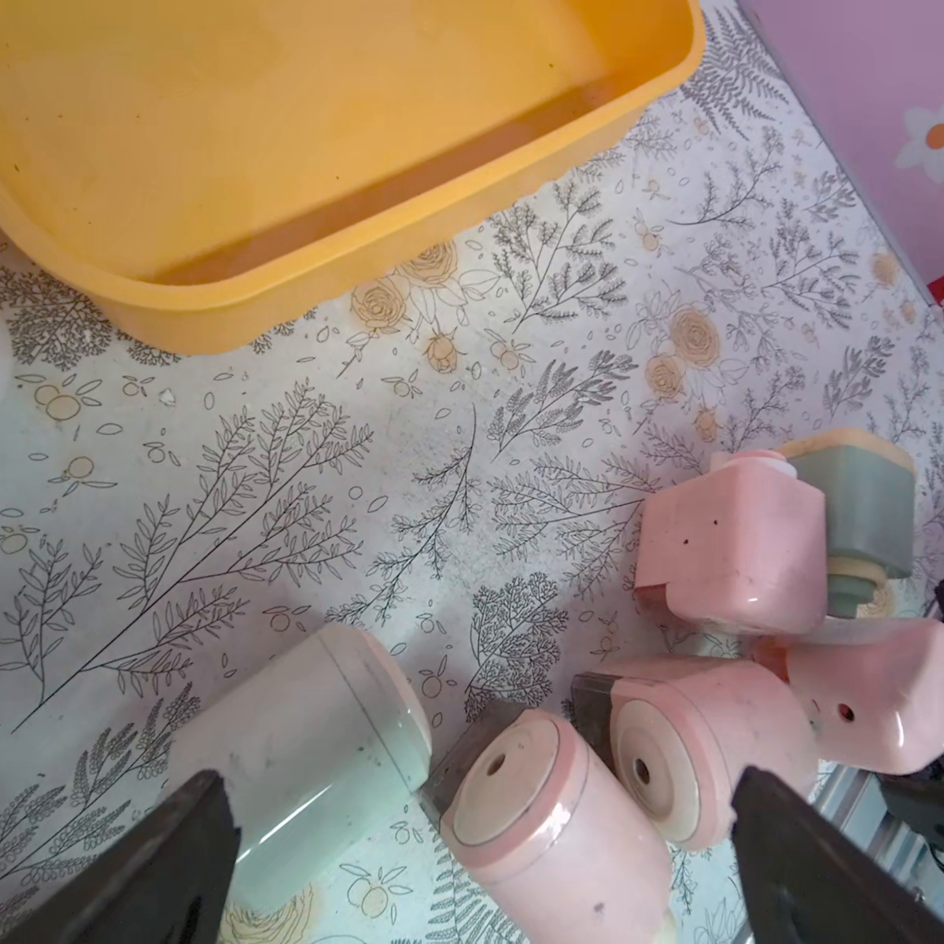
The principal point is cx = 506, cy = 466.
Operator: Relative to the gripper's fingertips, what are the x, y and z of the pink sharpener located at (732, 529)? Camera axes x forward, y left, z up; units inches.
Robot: (5.0, -4.0, 1.3)
